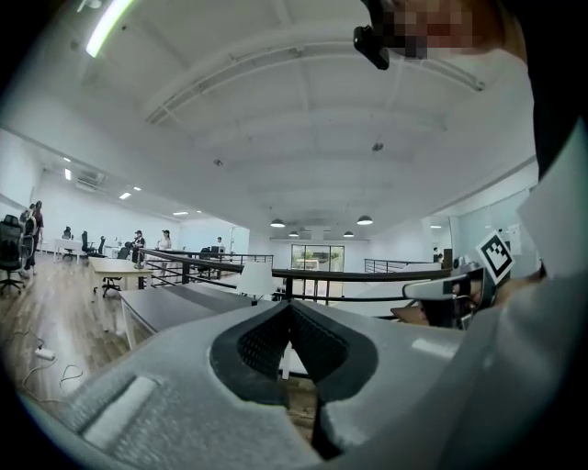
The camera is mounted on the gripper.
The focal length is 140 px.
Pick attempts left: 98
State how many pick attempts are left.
There are 98 pick attempts left.

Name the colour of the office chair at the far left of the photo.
Black

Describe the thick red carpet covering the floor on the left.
It's not red carpet; the floor looks like wood planks.

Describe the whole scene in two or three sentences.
A wide fisheye view shows a bright, open office with a white ceiling, desks, chairs and a few people in the background on the left. Dark railings run across the middle, with glass doors beyond them. A gripper with dark jaw pads fills the foreground, and part of a person is visible at the upper right.

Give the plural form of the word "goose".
The plural of "goose" is "geese".

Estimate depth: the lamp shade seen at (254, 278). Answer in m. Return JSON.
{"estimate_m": 0.70}

